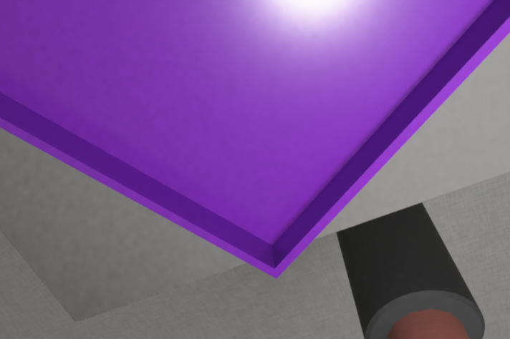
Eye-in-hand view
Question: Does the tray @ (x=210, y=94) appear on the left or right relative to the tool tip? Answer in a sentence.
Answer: Measured against the claw, the tray @ (x=210, y=94) lies left.

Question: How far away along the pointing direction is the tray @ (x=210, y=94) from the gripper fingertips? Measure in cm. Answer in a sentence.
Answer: Moving straight along its axis, the tool tip reaches the level of the tray @ (x=210, y=94) after 25.4 centimetres.

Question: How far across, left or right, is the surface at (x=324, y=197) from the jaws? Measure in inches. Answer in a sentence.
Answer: Centering the tool tip on the surface at (x=324, y=197) calls for a sideways translation of 2.7 inches right.

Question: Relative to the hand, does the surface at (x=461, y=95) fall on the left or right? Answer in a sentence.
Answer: In this image, the surface at (x=461, y=95) sits on the gripper's right.

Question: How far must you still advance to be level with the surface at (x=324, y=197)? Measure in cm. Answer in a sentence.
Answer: In the gripper's forward direction, the gap from the tips to the surface at (x=324, y=197) measures 24.2 centimetres.

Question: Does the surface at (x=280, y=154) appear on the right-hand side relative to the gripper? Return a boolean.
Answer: true

